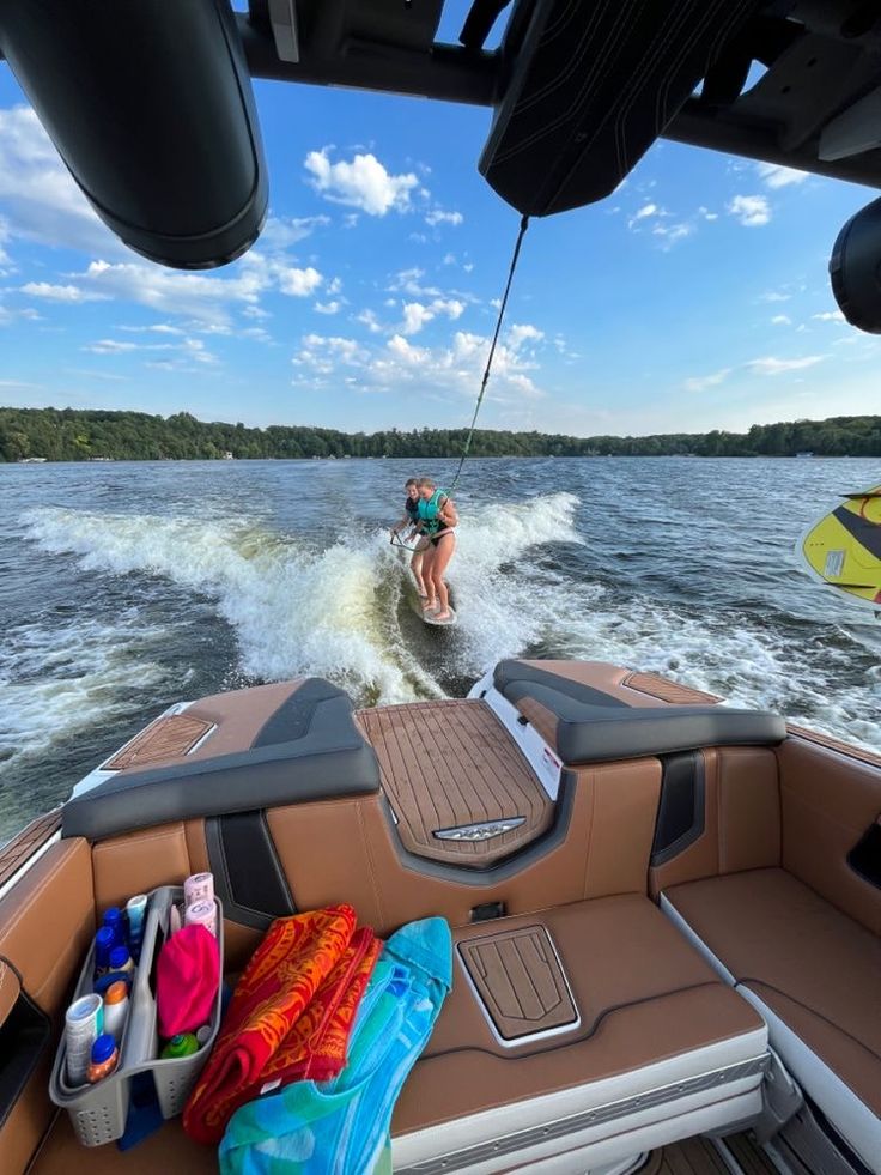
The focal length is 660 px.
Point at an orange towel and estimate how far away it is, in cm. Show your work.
Location: (286, 1013)
Endpoints: (195, 1138), (353, 910)
Span in pixels = sqrt((353 - 195)^2 + (1138 - 910)^2) = 277 px
Real span ≈ 39.0 cm
Distance from the camera = focal length * real span / span in pixels = 660 * 39.0 / 277 = 92.9 cm
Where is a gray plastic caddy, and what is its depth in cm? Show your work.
Location: (135, 1041)
Endpoints: (97, 1144), (181, 888)
Span in pixels = sqrt((181 - 97)^2 + (1144 - 888)^2) = 269 px
Real span ≈ 35.0 cm
Distance from the camera = focal length * real span / span in pixels = 660 * 35.0 / 269 = 85.9 cm
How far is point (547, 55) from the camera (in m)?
0.796
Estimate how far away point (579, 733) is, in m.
1.256
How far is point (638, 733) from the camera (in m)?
1.262
